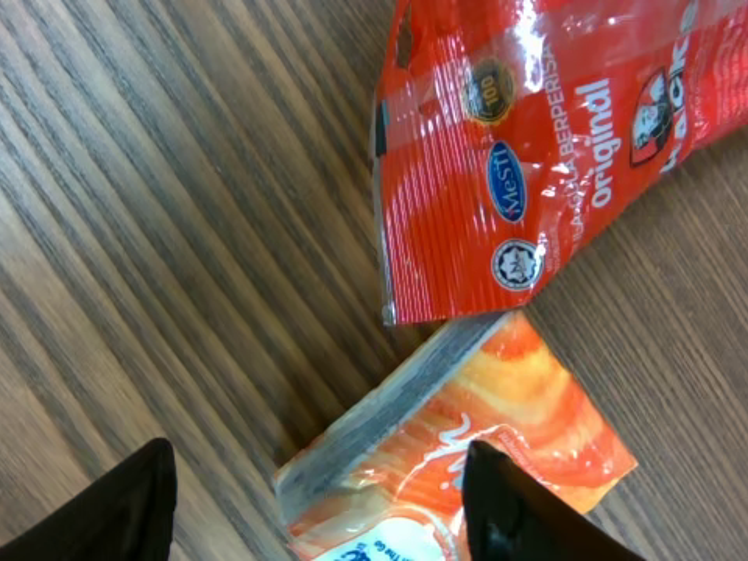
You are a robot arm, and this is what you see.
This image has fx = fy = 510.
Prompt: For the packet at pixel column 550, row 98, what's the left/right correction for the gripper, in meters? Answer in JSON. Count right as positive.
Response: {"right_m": 0.043}

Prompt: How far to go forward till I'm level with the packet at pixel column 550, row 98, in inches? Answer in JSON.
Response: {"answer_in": 1.0}

